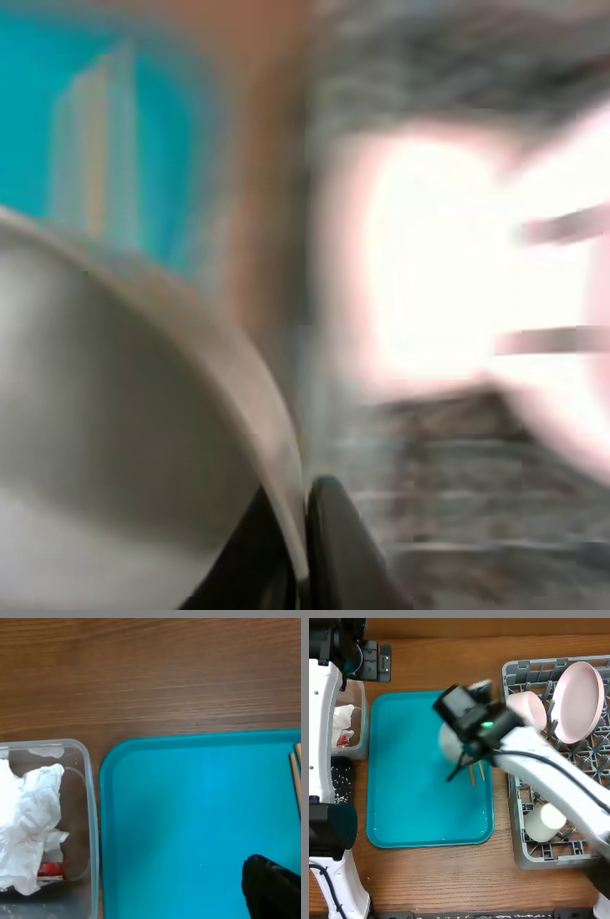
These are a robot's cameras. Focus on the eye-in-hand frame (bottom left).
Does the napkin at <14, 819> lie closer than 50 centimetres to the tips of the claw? Yep.
